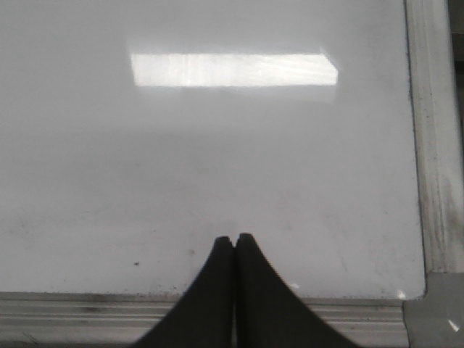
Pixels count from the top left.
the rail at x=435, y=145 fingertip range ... 106 millimeters
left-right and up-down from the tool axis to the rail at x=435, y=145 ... 89 millimeters right, 24 millimeters up
